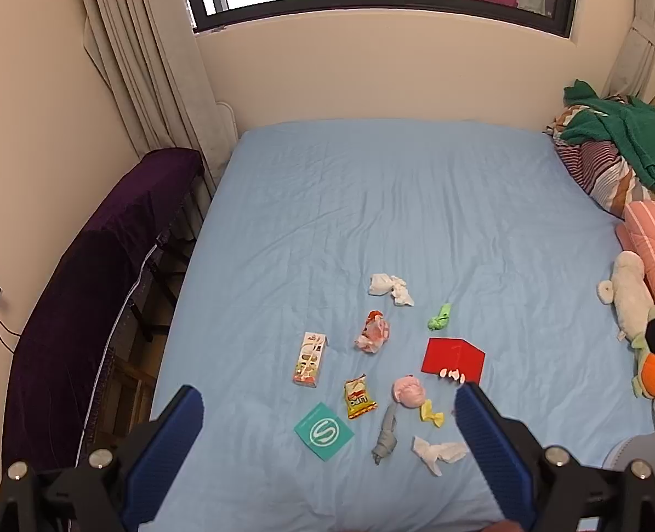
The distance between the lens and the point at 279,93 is 127.3 centimetres.
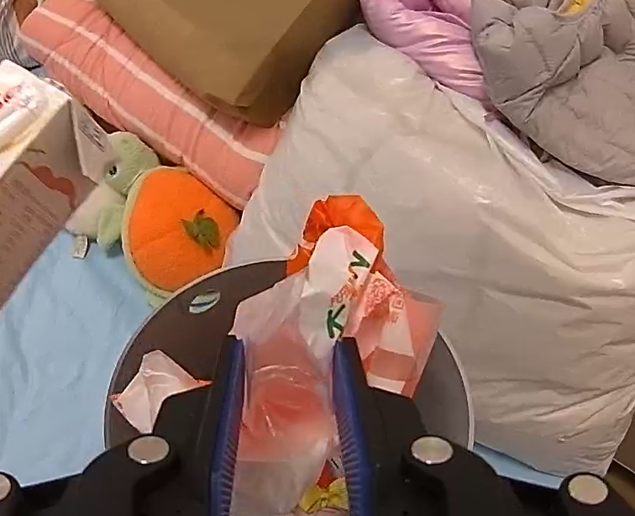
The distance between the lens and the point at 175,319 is 33.2 centimetres.
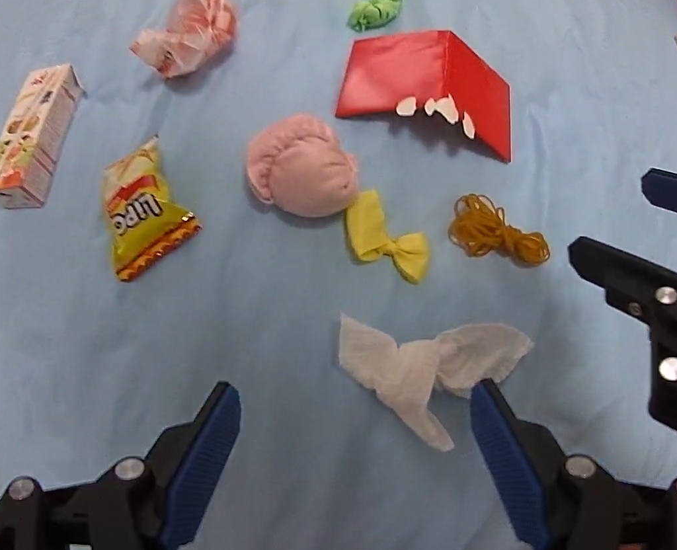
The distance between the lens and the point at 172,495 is 7.1 centimetres.
